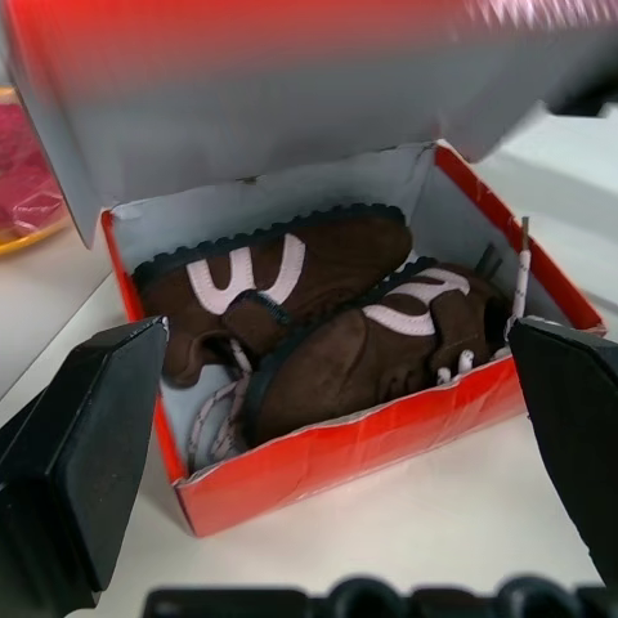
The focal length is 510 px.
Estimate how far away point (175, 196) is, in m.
0.272
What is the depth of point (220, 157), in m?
0.228
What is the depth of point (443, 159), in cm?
30.1
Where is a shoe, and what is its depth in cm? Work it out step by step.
Location: (433, 322)
Edge pixels: (243, 412), (495, 290)
Size in the image = √((495 − 243)² + (412 − 290)²) = 280 px
Real size ≈ 14.4 cm
Distance = focal length × real size ÷ size in the image = 510 × 14.4 ÷ 280 = 26.2 cm
